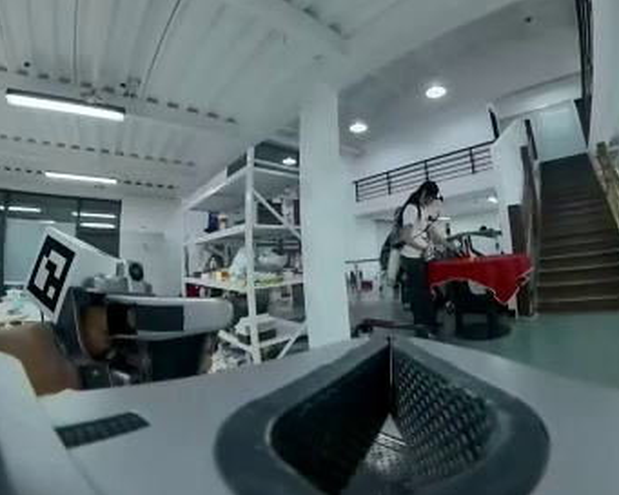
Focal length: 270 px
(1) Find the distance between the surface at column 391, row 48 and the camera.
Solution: Close to 157.7 centimeters.
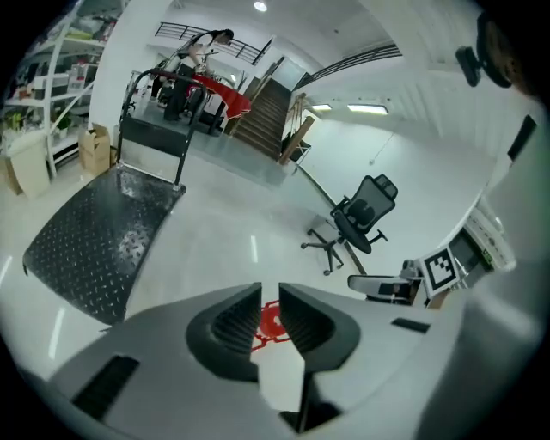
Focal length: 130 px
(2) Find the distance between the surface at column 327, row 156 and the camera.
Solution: Close to 333.4 centimeters.
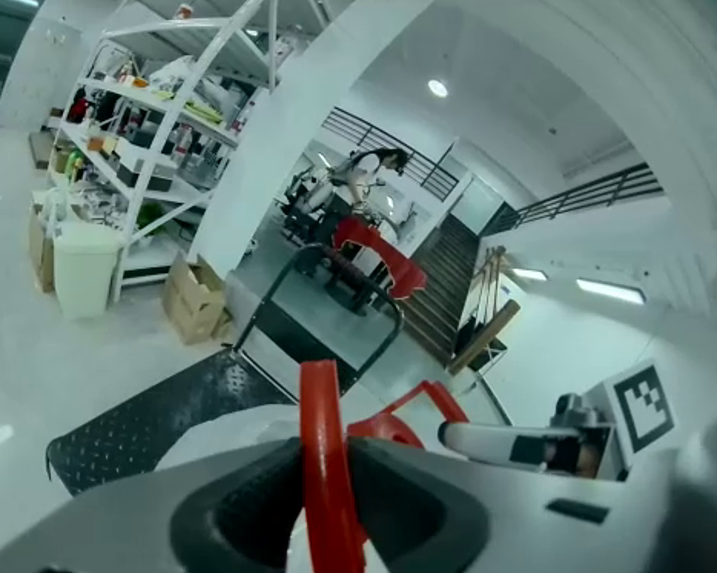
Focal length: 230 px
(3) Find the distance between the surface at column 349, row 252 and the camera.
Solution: Close to 252.4 centimeters.
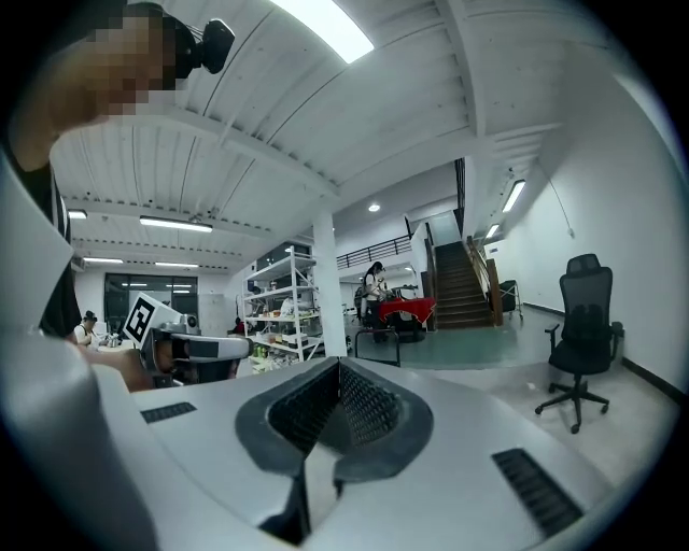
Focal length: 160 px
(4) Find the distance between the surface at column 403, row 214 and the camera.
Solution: Close to 758.7 centimeters.
